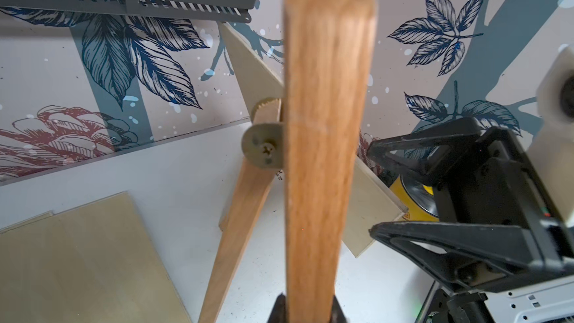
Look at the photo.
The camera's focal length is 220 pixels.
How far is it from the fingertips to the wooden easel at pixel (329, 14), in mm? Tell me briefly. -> From the fingertips, the distance to the wooden easel at pixel (329, 14) comes to 96 millimeters.
